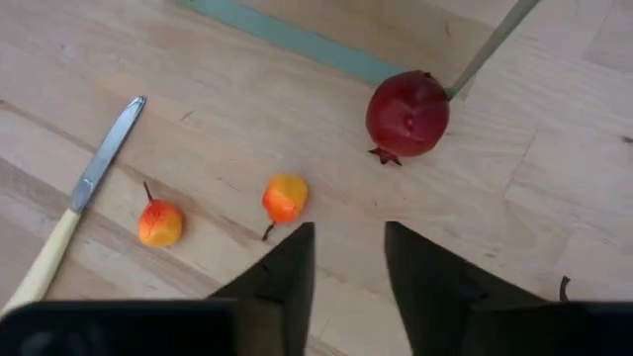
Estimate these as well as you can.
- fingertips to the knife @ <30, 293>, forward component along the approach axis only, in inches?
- About 4.4 in.
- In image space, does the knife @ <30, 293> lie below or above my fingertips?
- The knife @ <30, 293> appears below the fingertips in the camera image.
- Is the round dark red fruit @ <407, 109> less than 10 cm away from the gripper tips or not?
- yes
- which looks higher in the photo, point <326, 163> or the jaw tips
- In the photo, point <326, 163> appears higher than the jaw tips.
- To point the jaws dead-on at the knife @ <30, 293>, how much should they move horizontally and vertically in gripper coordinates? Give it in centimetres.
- You'd move 24.5 cm left and 12.2 cm down.
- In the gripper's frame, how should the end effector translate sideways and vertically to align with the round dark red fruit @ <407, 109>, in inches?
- Go 1.4 in right and 1.2 in up.
